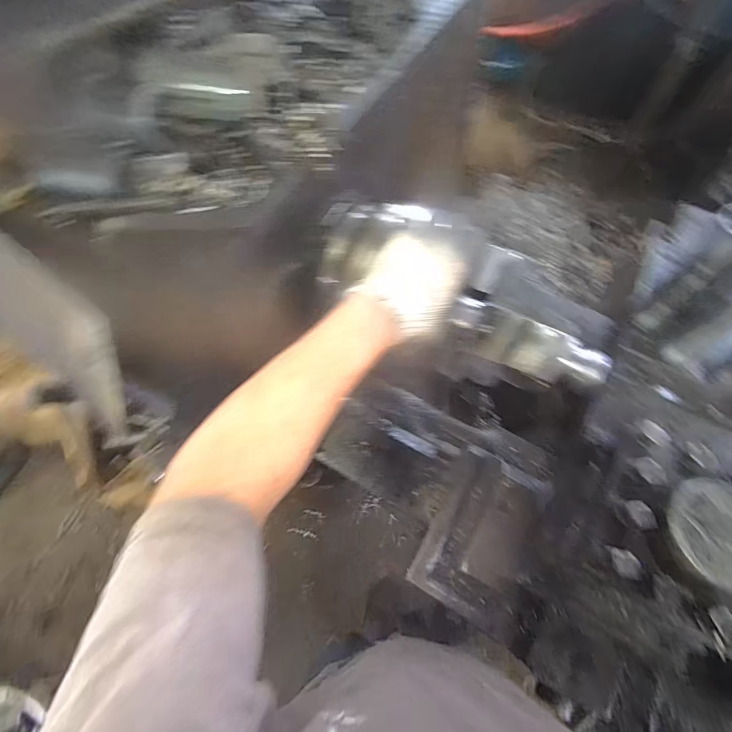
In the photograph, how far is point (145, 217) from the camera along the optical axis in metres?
0.380

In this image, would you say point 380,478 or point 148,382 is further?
point 380,478

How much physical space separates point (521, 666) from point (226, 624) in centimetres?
40.6

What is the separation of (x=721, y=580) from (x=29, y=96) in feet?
2.294

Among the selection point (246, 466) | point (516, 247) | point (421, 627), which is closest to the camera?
point (246, 466)

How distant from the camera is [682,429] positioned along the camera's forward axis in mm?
535

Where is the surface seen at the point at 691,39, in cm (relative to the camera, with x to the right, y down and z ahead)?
(137.7, -138.2, 157.7)

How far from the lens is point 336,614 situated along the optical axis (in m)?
1.246

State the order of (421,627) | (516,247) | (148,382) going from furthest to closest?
(516,247) → (421,627) → (148,382)

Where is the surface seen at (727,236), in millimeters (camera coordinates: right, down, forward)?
(400, -144, 417)

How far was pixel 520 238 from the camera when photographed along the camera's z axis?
3.722 feet

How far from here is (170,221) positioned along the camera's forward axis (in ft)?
1.257

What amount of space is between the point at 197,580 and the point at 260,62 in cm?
46.5

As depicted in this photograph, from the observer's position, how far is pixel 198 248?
0.394 meters

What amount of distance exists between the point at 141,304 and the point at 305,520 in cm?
112.3

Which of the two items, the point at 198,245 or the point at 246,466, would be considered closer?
the point at 246,466

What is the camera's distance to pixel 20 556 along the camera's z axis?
54.50 inches

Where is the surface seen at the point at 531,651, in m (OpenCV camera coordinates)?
(0.197, 0.337, 0.475)

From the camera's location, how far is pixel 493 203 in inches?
46.78

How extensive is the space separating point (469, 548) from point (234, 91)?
598 millimetres

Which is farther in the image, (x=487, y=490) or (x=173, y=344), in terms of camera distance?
(x=487, y=490)

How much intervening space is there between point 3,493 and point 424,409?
61.94 inches

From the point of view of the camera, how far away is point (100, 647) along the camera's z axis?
222 millimetres
